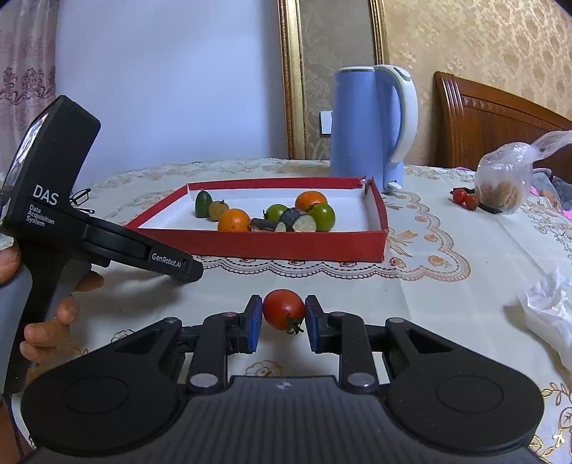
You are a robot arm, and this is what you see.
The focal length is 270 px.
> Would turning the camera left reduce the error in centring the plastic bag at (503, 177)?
no
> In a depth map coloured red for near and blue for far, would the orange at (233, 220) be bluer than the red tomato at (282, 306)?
yes
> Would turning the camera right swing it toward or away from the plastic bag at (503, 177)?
toward
